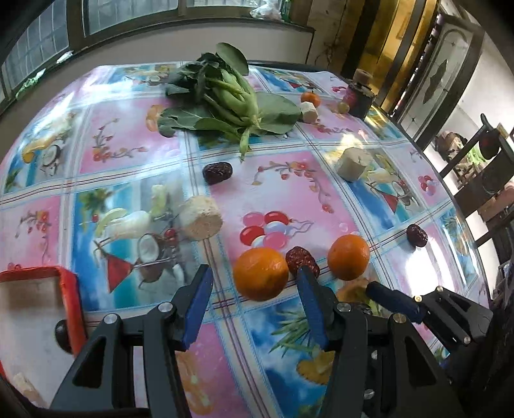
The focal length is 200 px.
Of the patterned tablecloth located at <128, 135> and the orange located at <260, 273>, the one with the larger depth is the patterned tablecloth.
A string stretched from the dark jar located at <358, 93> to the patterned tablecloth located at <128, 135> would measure 35 centimeters.
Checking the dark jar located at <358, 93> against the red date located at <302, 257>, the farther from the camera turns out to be the dark jar.
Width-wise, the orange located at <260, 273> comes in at 3 centimeters.
